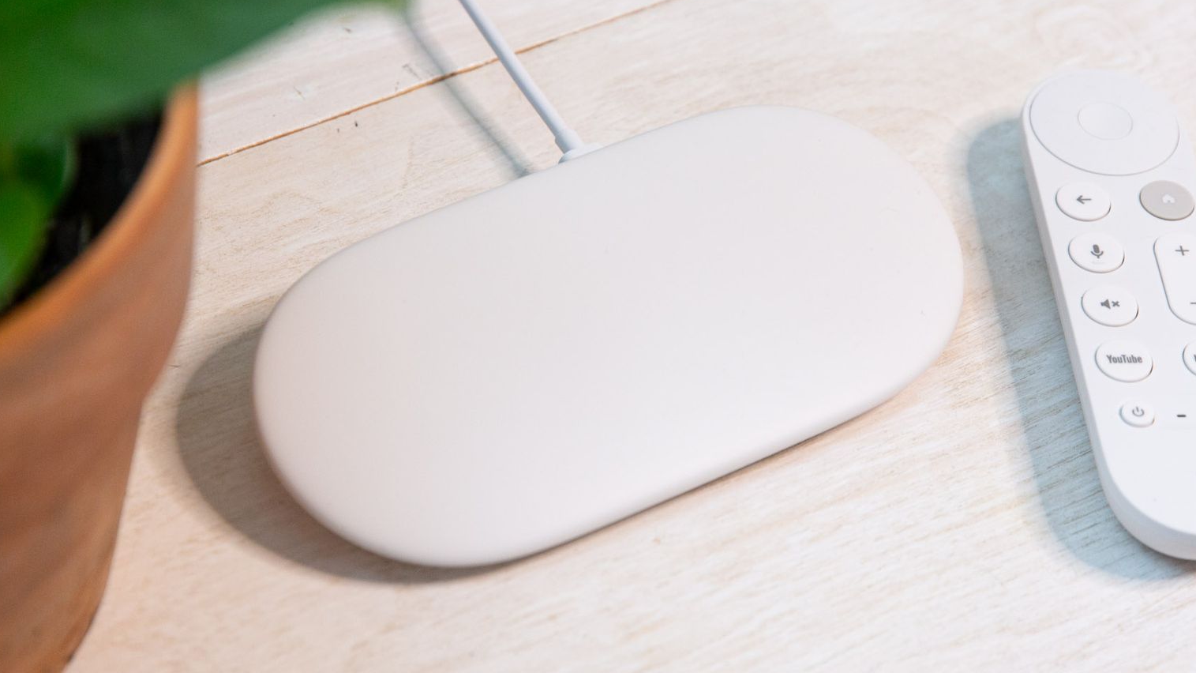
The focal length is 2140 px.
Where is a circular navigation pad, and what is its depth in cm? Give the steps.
Position in the image: (1104, 121)
Edge pixels: (1031, 104), (1177, 140)
Apparent span = √((1177 - 1031)² + (140 - 104)²) = 150 px
True span ≈ 3.8 cm
Distance = focal length · true span / apparent span = 2140 · 3.8 / 150 = 54.2 cm
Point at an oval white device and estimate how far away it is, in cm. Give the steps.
Position in the image: (607, 335)
Edge pixels: (266, 449), (948, 221)
Apparent span = √((948 - 266)² + (449 - 221)²) = 719 px
True span ≈ 16.2 cm
Distance = focal length · true span / apparent span = 2140 · 16.2 / 719 = 48.2 cm
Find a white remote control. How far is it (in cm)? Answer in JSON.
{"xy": [1149, 316], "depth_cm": 50.3}
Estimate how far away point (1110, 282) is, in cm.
50.7
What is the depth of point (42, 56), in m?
0.31
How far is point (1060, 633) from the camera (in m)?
0.47
